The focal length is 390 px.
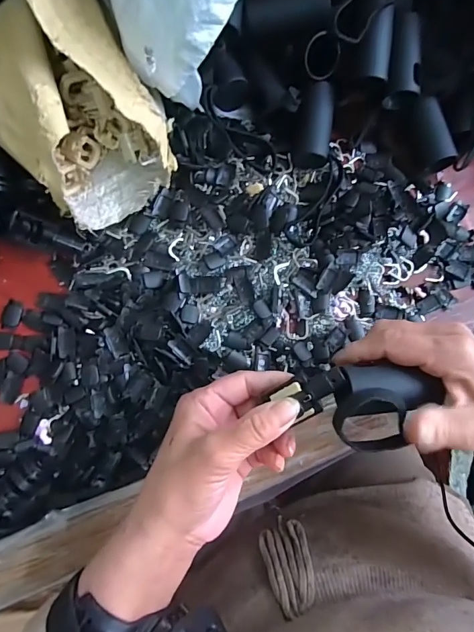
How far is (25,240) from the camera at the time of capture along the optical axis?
1.020ft

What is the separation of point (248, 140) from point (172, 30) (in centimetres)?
9.9

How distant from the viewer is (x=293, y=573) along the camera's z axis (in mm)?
304

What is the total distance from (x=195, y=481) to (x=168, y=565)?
57 millimetres

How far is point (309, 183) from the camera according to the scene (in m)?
0.34

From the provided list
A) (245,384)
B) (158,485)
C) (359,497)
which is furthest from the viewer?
(359,497)

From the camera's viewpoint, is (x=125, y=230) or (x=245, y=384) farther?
(x=125, y=230)

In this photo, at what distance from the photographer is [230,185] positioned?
328 mm

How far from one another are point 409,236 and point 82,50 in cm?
27.5

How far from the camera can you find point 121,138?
30.4 cm

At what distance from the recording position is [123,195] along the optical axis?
0.32 meters

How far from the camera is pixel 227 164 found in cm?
33.3

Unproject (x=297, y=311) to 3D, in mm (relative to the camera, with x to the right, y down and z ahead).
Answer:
(51, -3, 325)

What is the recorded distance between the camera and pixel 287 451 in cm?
22.3

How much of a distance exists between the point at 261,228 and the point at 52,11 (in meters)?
0.19

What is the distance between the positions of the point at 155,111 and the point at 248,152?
0.08 metres

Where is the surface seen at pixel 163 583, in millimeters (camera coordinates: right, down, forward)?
(-41, 151, 216)

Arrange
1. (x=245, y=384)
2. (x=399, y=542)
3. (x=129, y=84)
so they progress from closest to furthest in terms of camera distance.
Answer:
(x=245, y=384) → (x=129, y=84) → (x=399, y=542)

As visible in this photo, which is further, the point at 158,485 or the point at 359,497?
the point at 359,497

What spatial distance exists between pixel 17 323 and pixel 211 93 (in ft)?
0.78

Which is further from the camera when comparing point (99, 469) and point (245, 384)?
point (99, 469)

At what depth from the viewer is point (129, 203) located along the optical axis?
32.0 centimetres

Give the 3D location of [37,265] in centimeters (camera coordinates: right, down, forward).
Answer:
(-16.2, -4.1, 32.5)
